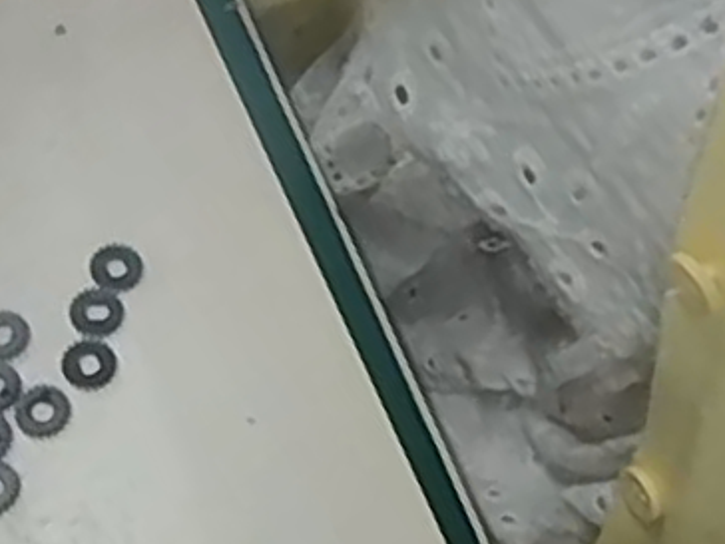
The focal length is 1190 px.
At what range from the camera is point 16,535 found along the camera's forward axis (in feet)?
0.709

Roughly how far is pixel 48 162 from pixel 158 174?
0.95 inches

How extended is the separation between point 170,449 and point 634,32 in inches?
4.38

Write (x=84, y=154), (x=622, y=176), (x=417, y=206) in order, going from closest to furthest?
(x=622, y=176) → (x=84, y=154) → (x=417, y=206)

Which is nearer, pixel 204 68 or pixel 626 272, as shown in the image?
pixel 626 272

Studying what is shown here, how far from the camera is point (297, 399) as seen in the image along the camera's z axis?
236 millimetres

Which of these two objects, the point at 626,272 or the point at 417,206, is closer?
the point at 626,272

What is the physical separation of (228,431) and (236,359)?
0.016 m

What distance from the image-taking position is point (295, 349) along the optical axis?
24.1cm

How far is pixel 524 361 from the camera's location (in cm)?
32.6

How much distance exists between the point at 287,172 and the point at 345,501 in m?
0.074

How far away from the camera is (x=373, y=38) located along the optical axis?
0.270m

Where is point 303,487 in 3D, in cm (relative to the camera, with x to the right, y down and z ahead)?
(-1.1, 4.2, 22.7)

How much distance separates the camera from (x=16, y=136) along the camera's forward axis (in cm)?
25.8

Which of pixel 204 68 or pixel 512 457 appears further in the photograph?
pixel 512 457

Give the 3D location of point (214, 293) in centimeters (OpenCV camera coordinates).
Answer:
(-3.1, 0.5, 24.4)

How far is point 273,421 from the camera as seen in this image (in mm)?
233

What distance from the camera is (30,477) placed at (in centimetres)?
22.1

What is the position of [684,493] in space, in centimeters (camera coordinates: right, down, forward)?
(6.5, 4.5, 24.7)

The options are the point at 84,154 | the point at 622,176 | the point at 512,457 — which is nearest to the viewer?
the point at 622,176

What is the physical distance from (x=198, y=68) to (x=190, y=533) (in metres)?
0.106

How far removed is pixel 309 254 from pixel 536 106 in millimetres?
54

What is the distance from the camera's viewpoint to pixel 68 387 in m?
0.230
